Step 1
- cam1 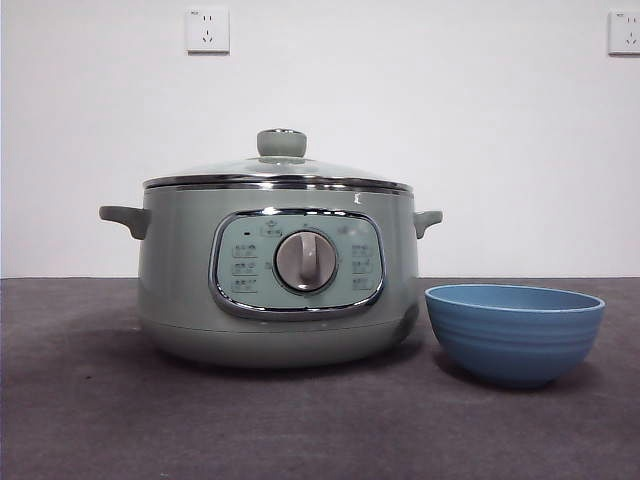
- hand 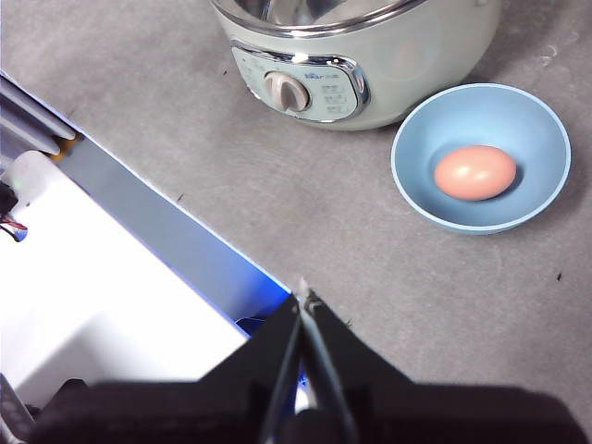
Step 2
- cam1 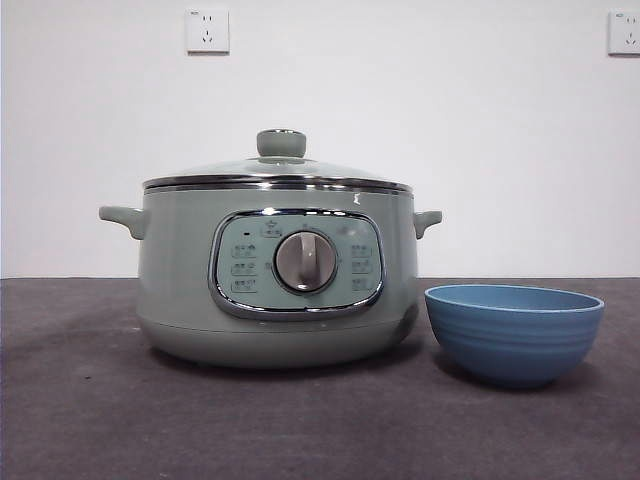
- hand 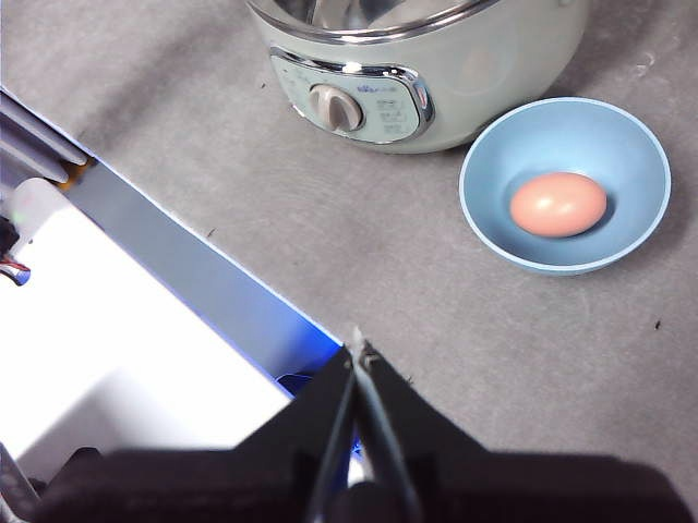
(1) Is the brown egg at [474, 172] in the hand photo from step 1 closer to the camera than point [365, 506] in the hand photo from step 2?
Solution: No.
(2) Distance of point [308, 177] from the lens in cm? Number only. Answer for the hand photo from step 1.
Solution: 40.4
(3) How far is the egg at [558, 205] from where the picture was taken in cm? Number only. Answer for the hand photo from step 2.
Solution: 32.1
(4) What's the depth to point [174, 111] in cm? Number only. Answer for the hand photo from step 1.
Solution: 48.6
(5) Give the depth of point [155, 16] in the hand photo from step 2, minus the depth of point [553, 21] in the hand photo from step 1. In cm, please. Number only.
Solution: 18.5
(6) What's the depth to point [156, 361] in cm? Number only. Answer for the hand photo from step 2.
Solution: 41.2
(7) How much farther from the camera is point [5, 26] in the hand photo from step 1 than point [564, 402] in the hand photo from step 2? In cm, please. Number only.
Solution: 34.8
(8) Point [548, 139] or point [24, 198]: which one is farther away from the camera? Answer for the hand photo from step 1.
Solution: point [24, 198]
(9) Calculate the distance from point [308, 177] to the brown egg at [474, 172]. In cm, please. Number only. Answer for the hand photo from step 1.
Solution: 15.1
